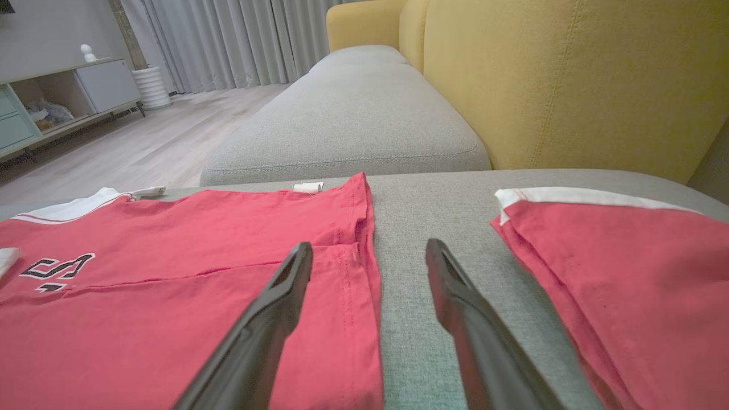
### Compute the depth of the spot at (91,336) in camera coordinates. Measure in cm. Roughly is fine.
Around 16 cm.

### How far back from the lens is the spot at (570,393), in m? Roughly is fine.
Around 0.13 m.

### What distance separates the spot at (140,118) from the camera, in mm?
Around 2445 mm.

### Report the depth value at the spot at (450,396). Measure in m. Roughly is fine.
Around 0.13 m.

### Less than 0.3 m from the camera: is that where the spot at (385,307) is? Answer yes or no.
Yes.

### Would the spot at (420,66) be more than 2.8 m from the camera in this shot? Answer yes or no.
No.

